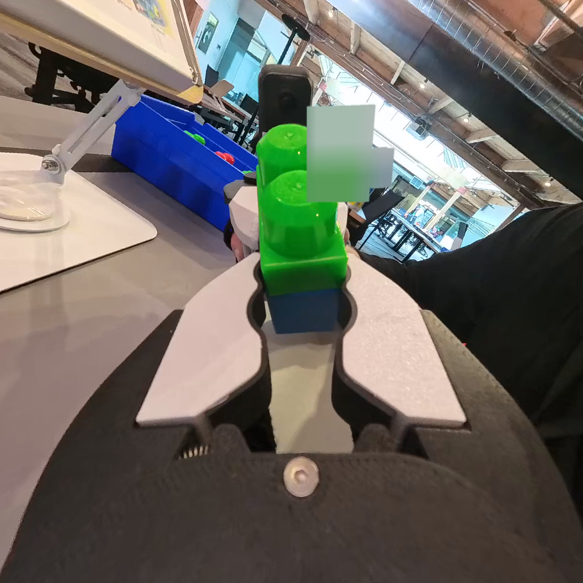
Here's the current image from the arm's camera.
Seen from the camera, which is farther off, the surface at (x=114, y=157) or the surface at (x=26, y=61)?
surface at (x=26, y=61)
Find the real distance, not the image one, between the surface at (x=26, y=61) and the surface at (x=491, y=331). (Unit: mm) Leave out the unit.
4506
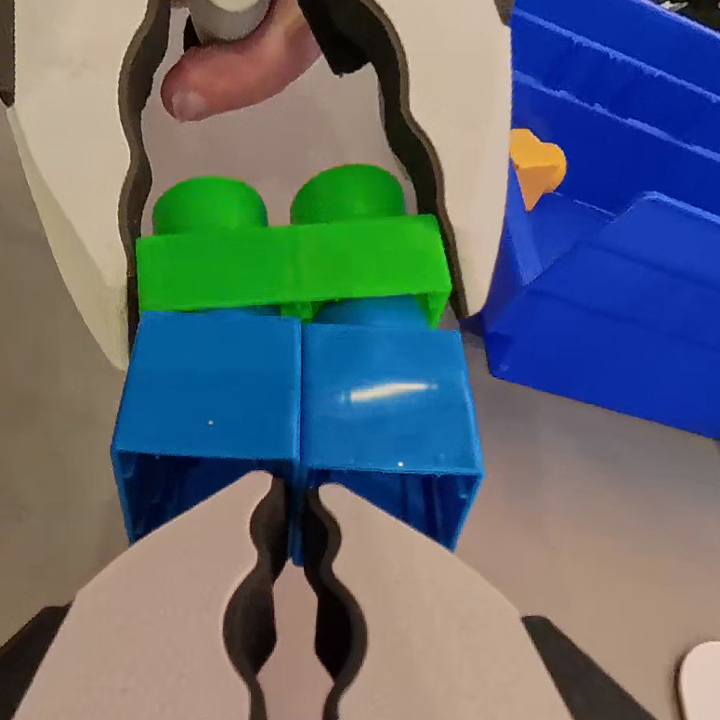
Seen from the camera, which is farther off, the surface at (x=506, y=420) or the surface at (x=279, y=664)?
surface at (x=506, y=420)
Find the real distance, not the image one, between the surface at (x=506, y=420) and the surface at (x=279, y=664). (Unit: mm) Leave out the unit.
166
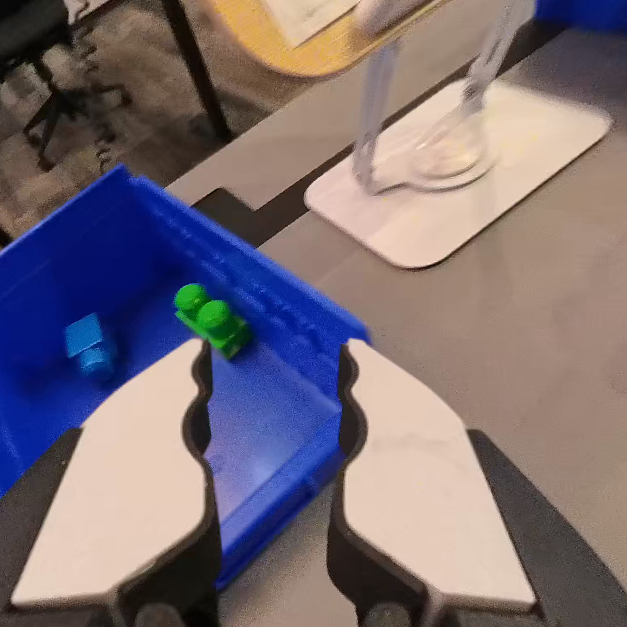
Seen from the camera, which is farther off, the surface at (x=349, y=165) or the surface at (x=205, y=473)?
surface at (x=349, y=165)
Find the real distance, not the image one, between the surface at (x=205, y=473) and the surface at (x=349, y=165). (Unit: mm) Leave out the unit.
431
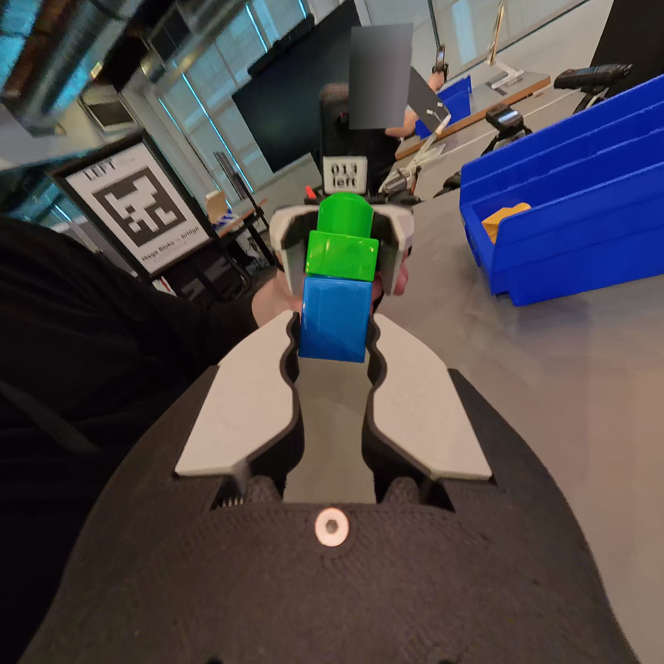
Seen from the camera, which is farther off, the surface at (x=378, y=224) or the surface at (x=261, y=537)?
surface at (x=378, y=224)
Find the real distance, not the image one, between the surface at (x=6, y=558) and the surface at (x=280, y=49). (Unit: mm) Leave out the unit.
4255
